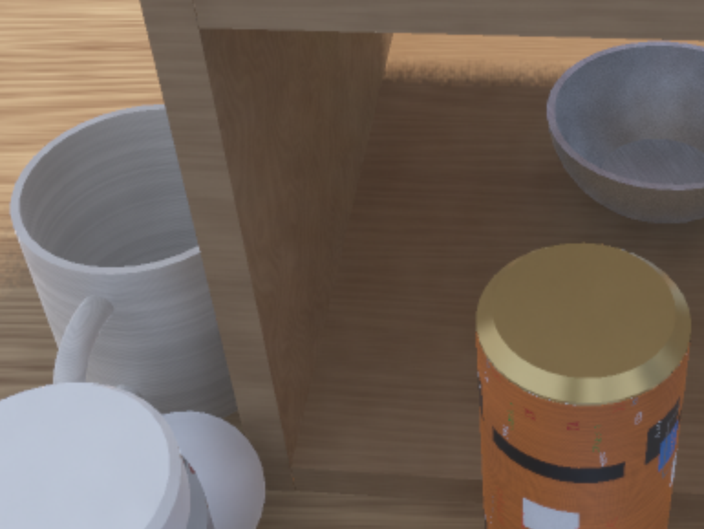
[request] From this vantage point, how far off is the can at column 578, row 442? Tell me briefly.
[reply] Seen from the camera, the can at column 578, row 442 lies at a depth of 31.1cm.
[request] What's the z-distance of the bowl at column 664, row 129 from the camera? Tell me briefly.
[reply] The range from the camera to the bowl at column 664, row 129 is 53.4cm.
[request] Compared with the spot at pixel column 693, row 515, is the spot at pixel column 509, row 478 farther from the camera? (yes/no)
[reply] no
[request] Estimate the camera's range to the spot at pixel column 245, row 376. Tell me briefly.
[reply] In this image, the depth of the spot at pixel column 245, row 376 is roughly 40.8cm.
[request] the spot at pixel column 505, row 249 further from lens than the spot at pixel column 383, row 526
(yes/no)
[reply] yes
